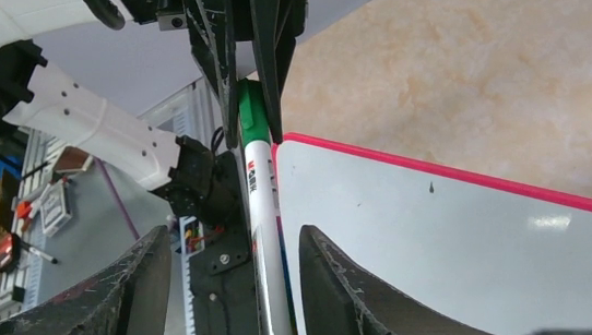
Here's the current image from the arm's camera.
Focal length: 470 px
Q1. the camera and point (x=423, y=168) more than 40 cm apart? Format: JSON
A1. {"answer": false}

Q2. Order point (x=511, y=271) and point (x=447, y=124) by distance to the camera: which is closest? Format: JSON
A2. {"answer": "point (x=511, y=271)"}

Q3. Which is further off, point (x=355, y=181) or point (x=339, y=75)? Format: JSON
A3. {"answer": "point (x=339, y=75)"}

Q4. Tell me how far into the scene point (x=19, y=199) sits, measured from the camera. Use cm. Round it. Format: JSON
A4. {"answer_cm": 101}

